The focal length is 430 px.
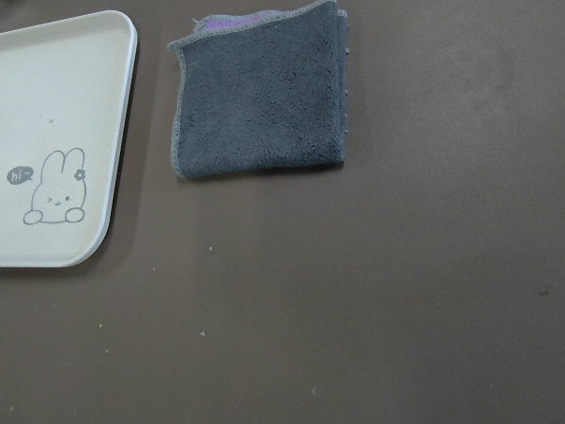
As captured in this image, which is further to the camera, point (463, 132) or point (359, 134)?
point (359, 134)

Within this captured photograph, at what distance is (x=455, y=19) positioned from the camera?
0.932ft

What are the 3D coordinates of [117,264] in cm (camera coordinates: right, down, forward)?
(-11.9, 3.8, 31.6)

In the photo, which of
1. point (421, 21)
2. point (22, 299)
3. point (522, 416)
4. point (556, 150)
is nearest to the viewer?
point (522, 416)

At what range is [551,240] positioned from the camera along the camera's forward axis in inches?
9.21

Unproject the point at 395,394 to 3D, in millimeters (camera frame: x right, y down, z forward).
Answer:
(62, 100, 238)

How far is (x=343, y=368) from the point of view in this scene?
250 mm

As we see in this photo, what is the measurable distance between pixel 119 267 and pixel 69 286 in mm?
44

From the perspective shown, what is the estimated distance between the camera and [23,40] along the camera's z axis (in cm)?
40.9

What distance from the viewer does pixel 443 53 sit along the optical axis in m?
0.28

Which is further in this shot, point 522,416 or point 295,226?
point 295,226

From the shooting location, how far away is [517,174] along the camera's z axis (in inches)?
9.75

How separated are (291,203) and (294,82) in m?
0.08

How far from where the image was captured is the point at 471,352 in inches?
9.14

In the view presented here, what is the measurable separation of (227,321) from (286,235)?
66 millimetres

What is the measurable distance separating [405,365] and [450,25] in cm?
21.7

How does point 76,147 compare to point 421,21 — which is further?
point 76,147

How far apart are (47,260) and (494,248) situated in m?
0.31

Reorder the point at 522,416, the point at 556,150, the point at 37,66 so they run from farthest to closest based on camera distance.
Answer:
the point at 37,66 → the point at 556,150 → the point at 522,416

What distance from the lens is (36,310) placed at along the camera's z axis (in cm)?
32.8

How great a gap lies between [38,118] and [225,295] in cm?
23.9

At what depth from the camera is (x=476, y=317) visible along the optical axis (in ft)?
0.77

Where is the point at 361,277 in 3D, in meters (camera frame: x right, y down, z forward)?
(0.048, 0.039, 0.260)
